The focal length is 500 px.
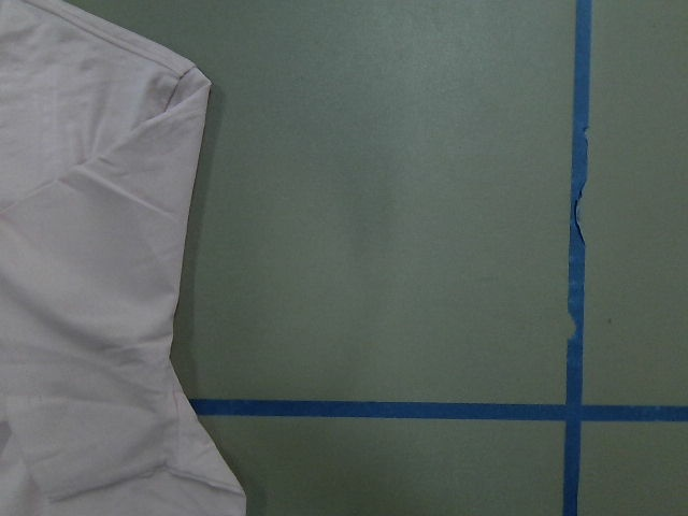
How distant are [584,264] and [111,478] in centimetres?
31.1

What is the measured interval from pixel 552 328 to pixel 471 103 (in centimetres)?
14.7

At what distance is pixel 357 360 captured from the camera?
0.301 m

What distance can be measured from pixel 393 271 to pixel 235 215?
0.102 metres

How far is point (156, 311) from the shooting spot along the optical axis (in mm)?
293

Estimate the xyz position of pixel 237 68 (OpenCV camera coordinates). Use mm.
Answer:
(-66, -115, 304)

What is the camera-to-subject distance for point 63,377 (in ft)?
0.947

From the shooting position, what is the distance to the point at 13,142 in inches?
11.79

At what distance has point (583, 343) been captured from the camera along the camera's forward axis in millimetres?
306

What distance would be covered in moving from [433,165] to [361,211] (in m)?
0.053

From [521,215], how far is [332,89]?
140 millimetres

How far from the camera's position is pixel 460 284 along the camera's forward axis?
0.304 metres

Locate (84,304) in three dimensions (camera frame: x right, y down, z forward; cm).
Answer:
(-15.3, 2.8, 29.2)

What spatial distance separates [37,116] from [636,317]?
387 mm

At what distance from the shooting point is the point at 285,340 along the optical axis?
30.0cm

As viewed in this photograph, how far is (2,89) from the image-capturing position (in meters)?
0.300

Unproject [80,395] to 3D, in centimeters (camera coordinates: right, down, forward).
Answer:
(-15.4, 8.1, 28.8)

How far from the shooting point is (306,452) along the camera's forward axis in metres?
0.299
